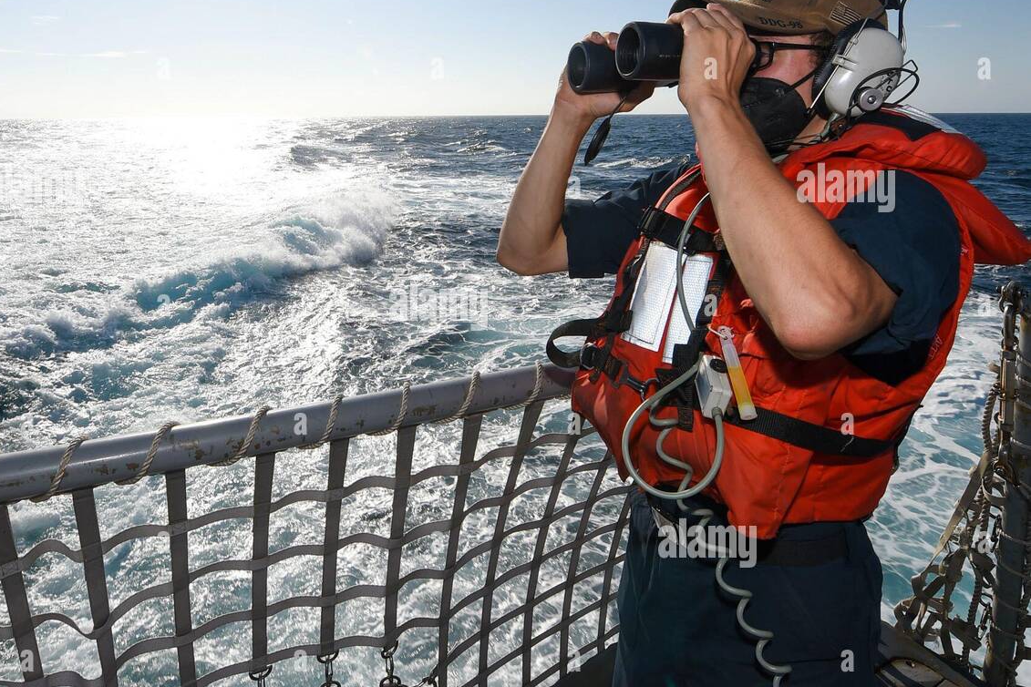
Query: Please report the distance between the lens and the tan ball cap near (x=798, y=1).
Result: Somewhere near 100.1 cm.
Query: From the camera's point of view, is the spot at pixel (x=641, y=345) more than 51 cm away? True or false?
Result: true
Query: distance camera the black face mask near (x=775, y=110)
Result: 100.3 cm or so.
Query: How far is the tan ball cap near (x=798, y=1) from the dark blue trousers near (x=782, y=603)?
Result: Just about 77.6 cm.
